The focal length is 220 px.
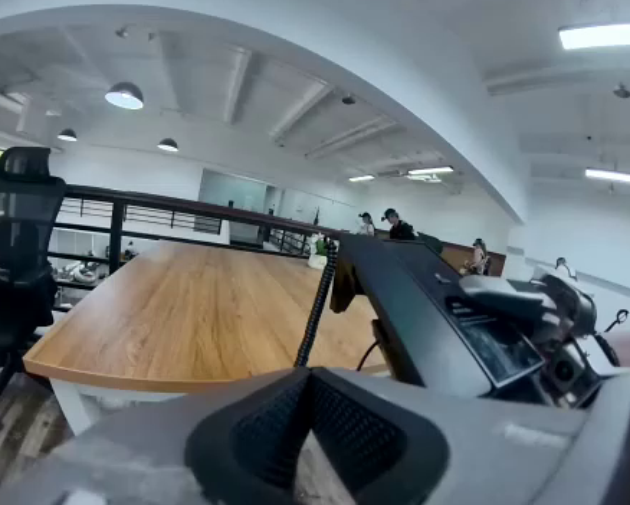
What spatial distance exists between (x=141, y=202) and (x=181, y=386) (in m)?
1.186

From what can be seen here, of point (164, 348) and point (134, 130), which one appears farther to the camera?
point (134, 130)

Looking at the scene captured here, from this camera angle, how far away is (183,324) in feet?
1.318

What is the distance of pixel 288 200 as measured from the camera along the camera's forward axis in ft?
20.216

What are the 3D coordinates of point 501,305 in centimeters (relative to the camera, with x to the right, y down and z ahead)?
(15.3, 4.2, 14.6)

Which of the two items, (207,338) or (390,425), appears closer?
(390,425)

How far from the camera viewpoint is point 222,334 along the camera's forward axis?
41.4cm

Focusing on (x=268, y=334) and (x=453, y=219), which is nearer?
(x=268, y=334)

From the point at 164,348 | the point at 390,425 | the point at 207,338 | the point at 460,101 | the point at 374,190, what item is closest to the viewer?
the point at 390,425

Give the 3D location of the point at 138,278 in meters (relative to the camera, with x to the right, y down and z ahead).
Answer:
(-0.519, 0.075, 0.526)

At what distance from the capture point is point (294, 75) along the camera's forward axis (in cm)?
320.7

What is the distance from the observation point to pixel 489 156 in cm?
254.2

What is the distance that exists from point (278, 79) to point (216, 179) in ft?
10.518

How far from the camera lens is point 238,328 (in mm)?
452

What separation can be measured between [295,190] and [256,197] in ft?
3.781

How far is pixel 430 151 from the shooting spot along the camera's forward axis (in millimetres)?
4616

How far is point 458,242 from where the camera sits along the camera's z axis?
5188 mm

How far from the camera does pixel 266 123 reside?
515.0 cm

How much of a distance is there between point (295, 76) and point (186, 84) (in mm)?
2338

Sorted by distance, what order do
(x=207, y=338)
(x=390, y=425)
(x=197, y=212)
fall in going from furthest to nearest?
(x=197, y=212), (x=207, y=338), (x=390, y=425)

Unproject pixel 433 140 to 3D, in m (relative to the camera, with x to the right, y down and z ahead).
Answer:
(1.326, -1.244, 2.122)

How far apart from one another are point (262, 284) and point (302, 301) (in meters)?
0.173

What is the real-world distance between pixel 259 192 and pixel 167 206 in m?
5.223
